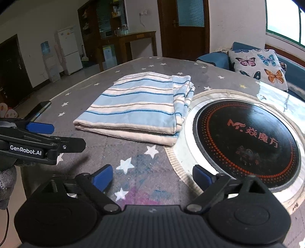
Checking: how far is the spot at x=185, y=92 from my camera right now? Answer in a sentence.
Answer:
I'd say 26.3 centimetres.
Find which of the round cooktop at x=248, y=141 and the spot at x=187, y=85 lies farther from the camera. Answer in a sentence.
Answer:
I think the spot at x=187, y=85.
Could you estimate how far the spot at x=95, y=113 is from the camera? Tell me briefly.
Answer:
26.3 centimetres or so.
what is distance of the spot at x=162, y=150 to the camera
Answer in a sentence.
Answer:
It's roughly 20.6 centimetres from the lens.
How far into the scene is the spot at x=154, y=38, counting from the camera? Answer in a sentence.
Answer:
It's 209.2 centimetres away.
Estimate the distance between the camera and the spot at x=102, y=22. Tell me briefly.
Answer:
Roughly 302.4 centimetres from the viewpoint.
